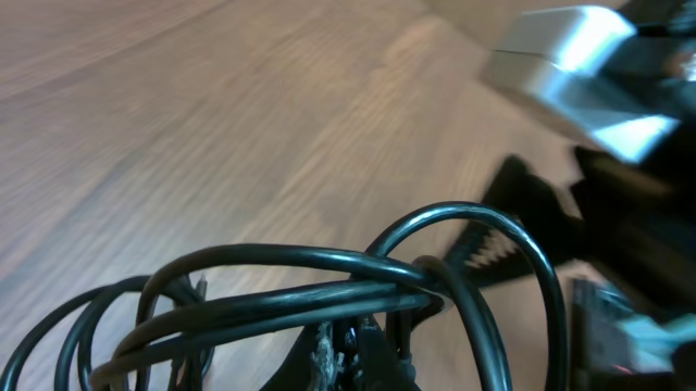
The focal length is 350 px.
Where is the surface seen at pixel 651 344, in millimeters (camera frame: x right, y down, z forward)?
(369, 181, 426)

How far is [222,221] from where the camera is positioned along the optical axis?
31.0cm

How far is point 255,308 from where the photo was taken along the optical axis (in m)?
0.09

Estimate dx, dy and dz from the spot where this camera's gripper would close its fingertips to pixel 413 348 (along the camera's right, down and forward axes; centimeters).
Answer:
(6.0, 10.6, 22.8)

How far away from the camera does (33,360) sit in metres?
0.22

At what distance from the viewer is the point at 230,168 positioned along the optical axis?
0.34 metres

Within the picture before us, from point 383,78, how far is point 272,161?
236 mm

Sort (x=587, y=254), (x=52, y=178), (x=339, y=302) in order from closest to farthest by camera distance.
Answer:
1. (x=339, y=302)
2. (x=587, y=254)
3. (x=52, y=178)

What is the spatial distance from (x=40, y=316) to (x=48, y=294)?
0.01 metres

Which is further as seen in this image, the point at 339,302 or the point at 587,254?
the point at 587,254

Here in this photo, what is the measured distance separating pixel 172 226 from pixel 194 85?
0.16 m

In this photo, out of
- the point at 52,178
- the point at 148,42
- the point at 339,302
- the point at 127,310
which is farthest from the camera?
the point at 148,42

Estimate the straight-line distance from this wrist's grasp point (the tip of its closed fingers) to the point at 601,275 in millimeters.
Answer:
134

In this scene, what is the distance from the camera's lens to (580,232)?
6.60 inches

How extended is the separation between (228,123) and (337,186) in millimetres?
130

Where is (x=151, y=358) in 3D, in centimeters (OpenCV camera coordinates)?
(-5.1, 4.2, 9.0)

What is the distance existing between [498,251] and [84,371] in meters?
0.26

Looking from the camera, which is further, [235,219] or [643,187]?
[235,219]

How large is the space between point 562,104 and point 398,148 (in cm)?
35.6

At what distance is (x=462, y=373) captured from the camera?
0.33 meters

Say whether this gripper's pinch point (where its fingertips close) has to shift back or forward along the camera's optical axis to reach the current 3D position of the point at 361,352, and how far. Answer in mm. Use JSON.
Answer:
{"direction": "back", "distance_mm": 27}

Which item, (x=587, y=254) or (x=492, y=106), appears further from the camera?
(x=492, y=106)

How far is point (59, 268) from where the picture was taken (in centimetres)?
24.5

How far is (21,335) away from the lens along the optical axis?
221 mm

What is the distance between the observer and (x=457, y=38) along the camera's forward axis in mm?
666

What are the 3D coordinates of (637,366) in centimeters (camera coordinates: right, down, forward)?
(33.0, 19.5, 39.9)

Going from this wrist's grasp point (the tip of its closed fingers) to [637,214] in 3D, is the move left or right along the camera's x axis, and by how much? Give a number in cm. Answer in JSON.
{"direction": "right", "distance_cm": 11.0}
